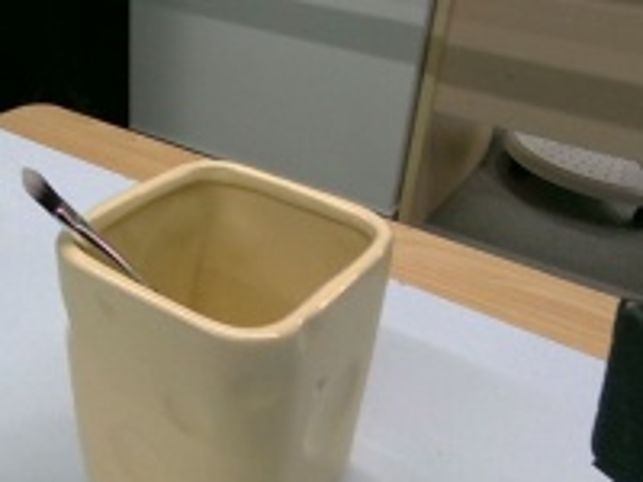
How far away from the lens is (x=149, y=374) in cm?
18.6

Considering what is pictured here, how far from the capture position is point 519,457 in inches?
11.47

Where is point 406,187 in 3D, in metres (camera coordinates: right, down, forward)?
(0.177, -0.112, 1.558)

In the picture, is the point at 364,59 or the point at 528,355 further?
the point at 364,59

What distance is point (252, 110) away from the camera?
5.418 feet

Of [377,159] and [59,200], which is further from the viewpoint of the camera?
[377,159]

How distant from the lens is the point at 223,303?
0.882 ft

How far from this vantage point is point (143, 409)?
0.642 ft

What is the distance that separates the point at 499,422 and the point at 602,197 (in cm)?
161.8

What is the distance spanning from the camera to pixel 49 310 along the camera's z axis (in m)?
0.336

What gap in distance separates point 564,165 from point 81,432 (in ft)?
5.715

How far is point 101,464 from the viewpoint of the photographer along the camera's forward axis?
8.92 inches

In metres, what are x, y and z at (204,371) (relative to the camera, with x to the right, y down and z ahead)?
(-0.030, 0.033, 0.175)

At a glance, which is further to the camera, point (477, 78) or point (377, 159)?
point (377, 159)

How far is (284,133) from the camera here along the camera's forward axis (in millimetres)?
1639

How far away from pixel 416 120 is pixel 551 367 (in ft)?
3.873

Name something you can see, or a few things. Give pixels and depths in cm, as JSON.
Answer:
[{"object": "cup", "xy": [220, 364], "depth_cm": 17.1}, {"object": "thin metal handle", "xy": [75, 226], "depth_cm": 19.2}]

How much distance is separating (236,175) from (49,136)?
376mm
